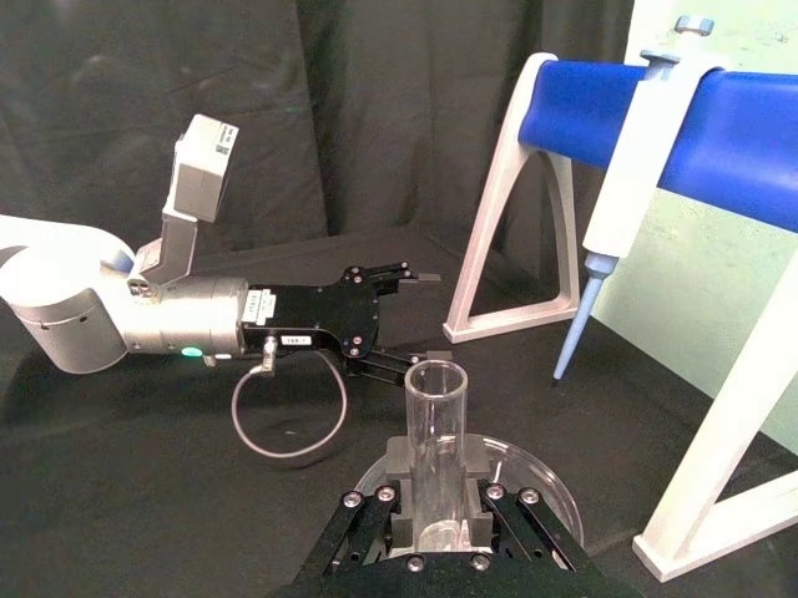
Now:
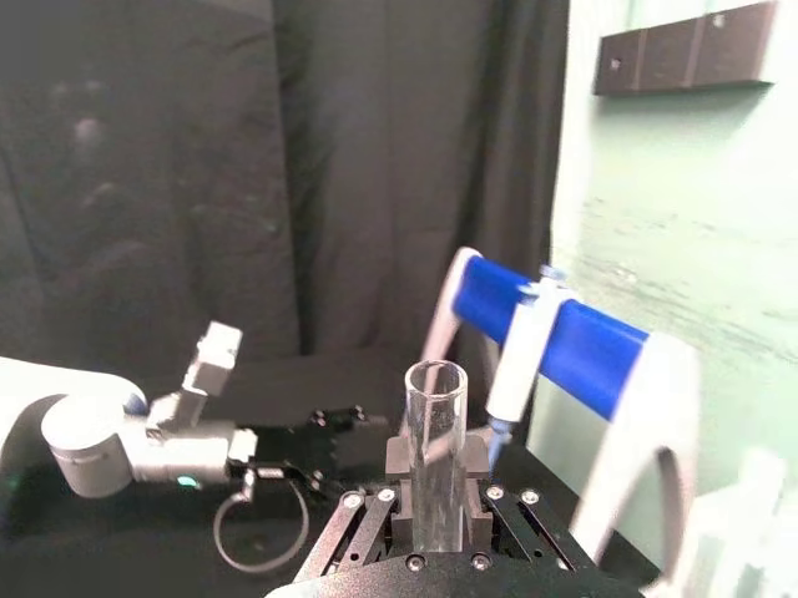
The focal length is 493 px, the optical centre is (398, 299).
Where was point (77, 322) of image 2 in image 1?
[71, 198]
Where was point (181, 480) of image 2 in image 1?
[185, 351]
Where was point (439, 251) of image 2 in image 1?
[487, 103]
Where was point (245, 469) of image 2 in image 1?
[264, 336]
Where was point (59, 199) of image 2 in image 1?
[19, 39]
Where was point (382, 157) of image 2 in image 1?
out of view
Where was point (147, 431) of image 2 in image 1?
[131, 285]
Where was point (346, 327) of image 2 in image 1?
[378, 201]
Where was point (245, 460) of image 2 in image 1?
[262, 323]
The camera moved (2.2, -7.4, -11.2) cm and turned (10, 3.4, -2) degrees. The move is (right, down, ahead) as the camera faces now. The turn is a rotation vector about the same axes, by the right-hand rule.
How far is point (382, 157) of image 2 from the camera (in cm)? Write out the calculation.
Match in image 1: out of view, so can't triangulate
Depth: about 83.3 cm
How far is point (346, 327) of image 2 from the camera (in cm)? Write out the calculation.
Match in image 1: (378, 201)
Lens distortion: small
With the camera's turn undone = (378, 201) rotated by (-10, -3.4, 2) degrees = (351, 287)
Shift in y = 287 - 327 = -40 px
Pixels from centre = 287 - 299 = -12 px
Depth = (focal length * move down - pixels from centre * move ahead) / shift = (493 * (-7.4) - (-12) * (-11.2)) / (-40) = (-3648.2 - 134.4) / (-40) = -3782.6 / (-40) = 94.6 cm
